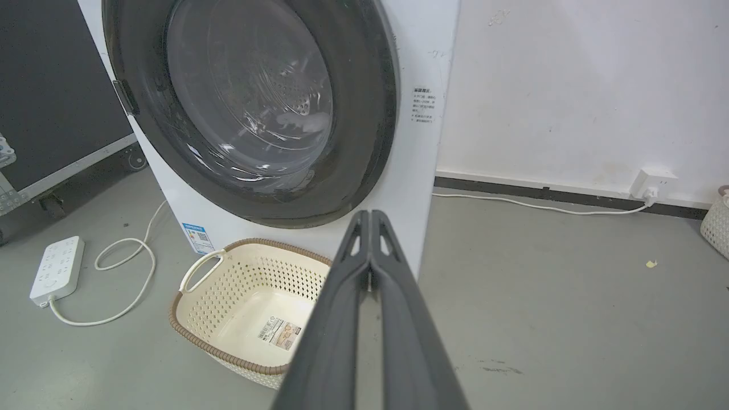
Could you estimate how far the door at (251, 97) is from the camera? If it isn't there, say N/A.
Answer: I'd estimate 49.2 cm.
